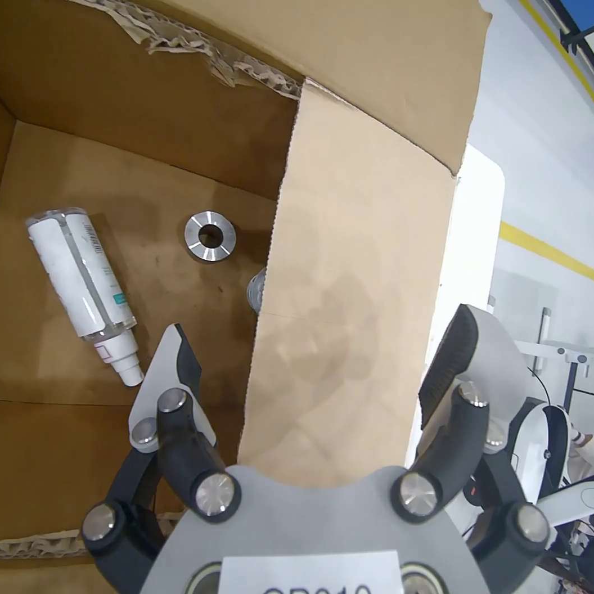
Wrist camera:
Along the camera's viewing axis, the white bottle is 19.7 centimeters out.
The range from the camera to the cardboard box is 15.3 centimeters.
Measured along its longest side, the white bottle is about 14.7 centimeters.
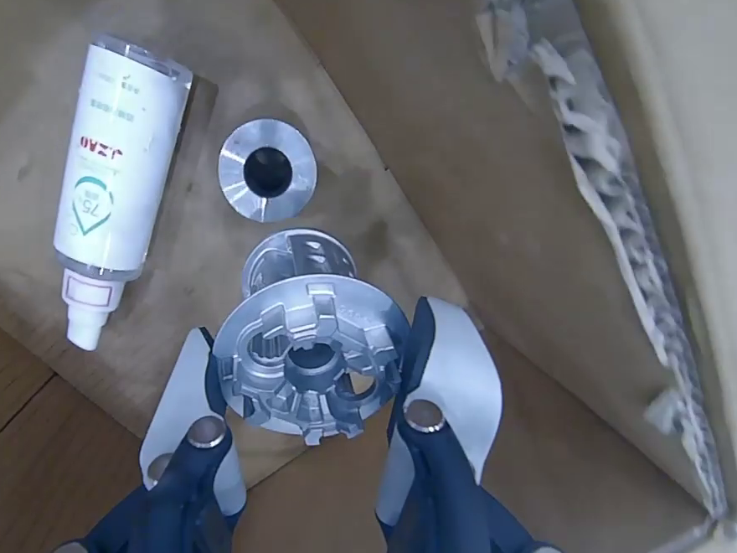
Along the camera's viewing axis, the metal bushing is 19.7 centimeters out.
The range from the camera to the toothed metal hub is 11.9 centimeters.
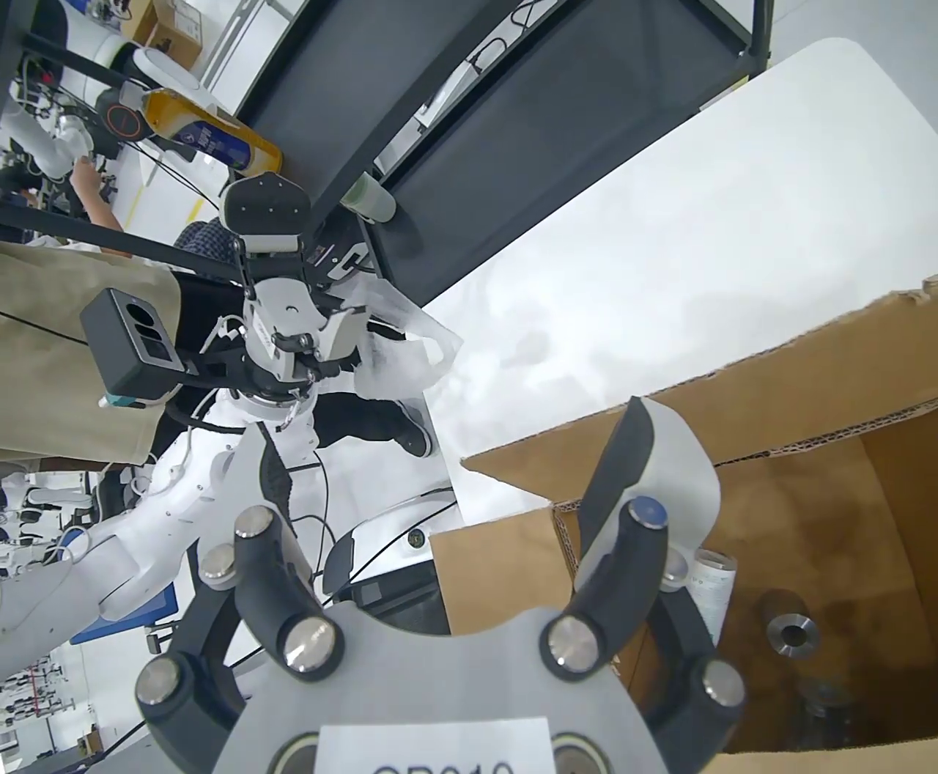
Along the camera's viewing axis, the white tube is 30.4 centimeters out.
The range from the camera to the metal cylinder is 28.4 centimeters.
